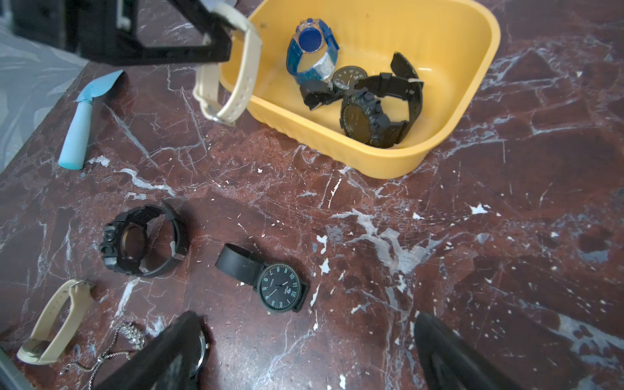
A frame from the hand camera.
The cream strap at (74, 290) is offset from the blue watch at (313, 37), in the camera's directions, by 26 centimetres to the left, 29 centimetres down and 4 centimetres back.
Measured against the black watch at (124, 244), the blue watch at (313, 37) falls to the right in the image.
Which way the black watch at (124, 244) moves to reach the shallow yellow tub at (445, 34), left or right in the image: right.
